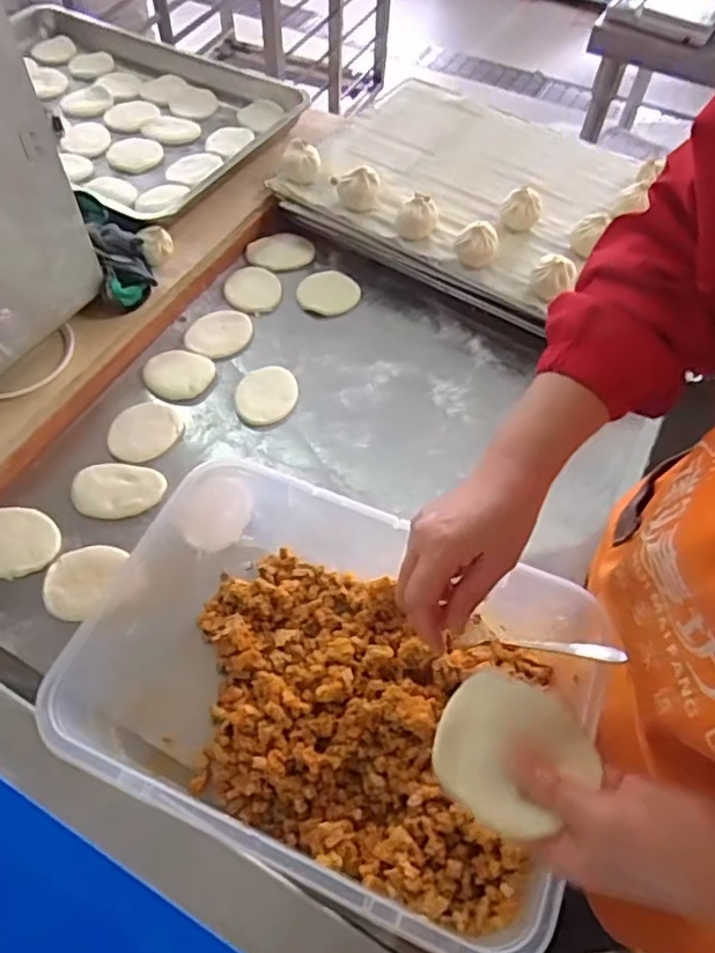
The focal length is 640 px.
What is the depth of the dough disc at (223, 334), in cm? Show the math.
Opposite edges: (184, 334), (253, 334)
Physical size ≈ 9.0 cm
Size in the image = 253 - 184 = 69 px
Distance = focal length * physical size / size in the image = 640 * 9.0 / 69 = 83.5 cm
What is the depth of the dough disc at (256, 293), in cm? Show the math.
Opposite edges: (222, 290), (282, 290)
Physical size ≈ 8.2 cm
Size in the image = 282 - 222 = 60 px
Distance = focal length * physical size / size in the image = 640 * 8.2 / 60 = 87.5 cm
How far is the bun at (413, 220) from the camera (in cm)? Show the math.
Opposite edges: (416, 193), (416, 241)
Physical size ≈ 6.4 cm
Size in the image = 241 - 193 = 48 px
Distance = focal length * physical size / size in the image = 640 * 6.4 / 48 = 85.3 cm
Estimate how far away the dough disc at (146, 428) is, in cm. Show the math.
Opposite edges: (107, 432), (183, 432)
Physical size ≈ 8.9 cm
Size in the image = 183 - 107 = 76 px
Distance = focal length * physical size / size in the image = 640 * 8.9 / 76 = 74.9 cm
